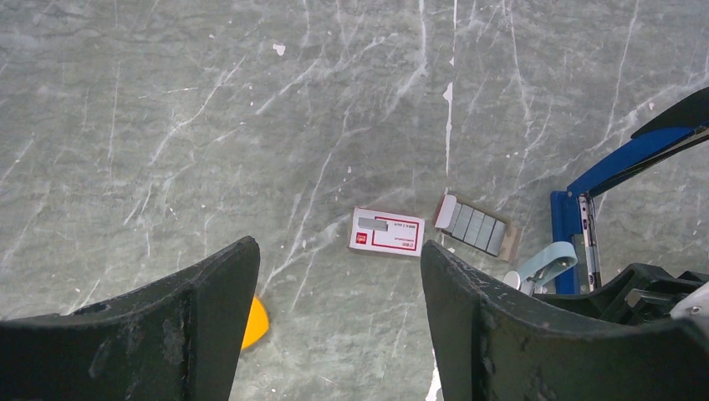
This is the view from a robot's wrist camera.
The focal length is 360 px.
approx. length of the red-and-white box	67 mm.
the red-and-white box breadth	36 mm.
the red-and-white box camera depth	335 mm.
